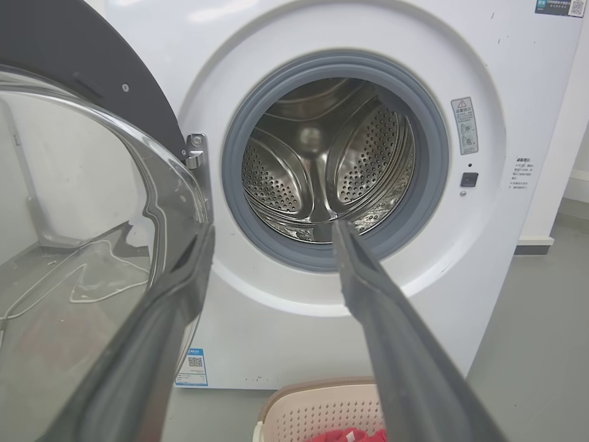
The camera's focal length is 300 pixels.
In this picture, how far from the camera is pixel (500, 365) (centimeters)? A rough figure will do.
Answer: 74 centimeters
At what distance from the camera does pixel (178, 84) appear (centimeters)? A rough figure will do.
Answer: 39 centimeters
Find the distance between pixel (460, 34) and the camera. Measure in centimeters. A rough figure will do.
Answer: 37 centimeters
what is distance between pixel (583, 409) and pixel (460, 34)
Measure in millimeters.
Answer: 799 millimeters
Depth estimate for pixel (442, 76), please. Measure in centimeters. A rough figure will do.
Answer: 41 centimeters
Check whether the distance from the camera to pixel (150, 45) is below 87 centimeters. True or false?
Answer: True
